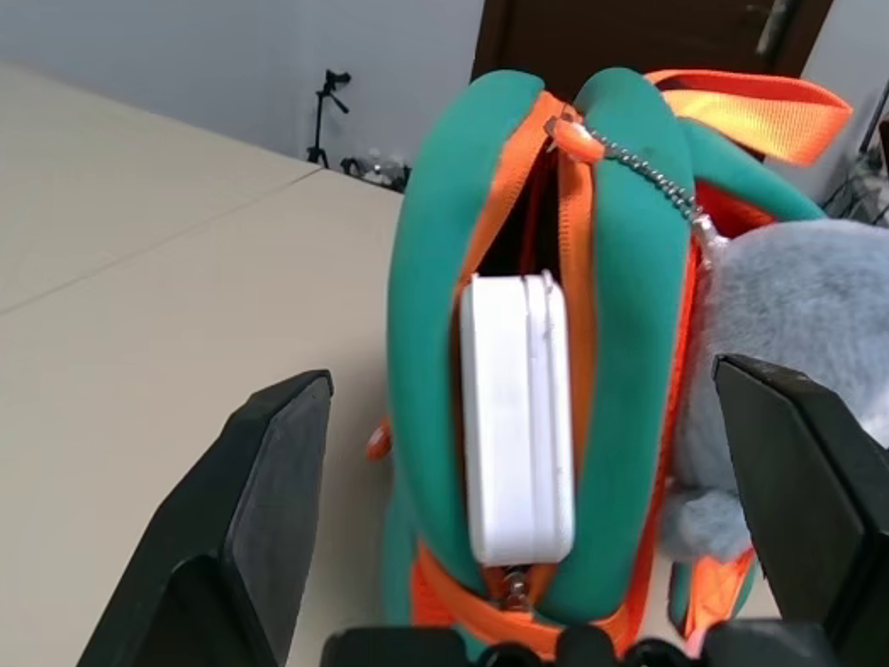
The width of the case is 3 centimeters.
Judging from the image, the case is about 8 centimeters long.
